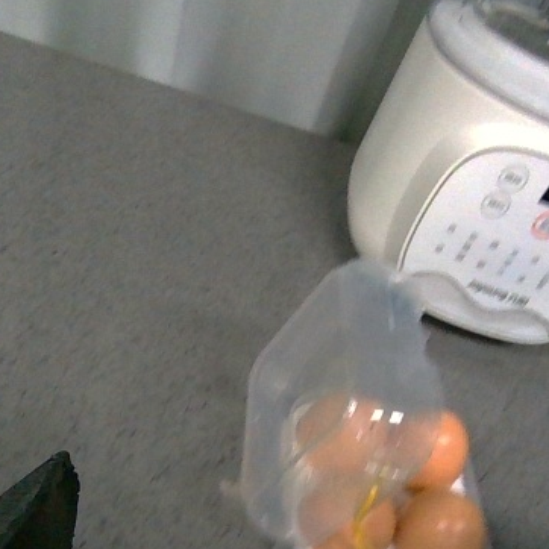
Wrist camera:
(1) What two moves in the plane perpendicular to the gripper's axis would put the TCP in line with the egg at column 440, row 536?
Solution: right by 2.5 inches / down by 4.9 inches
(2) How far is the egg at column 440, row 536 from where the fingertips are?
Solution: ~6.9 inches
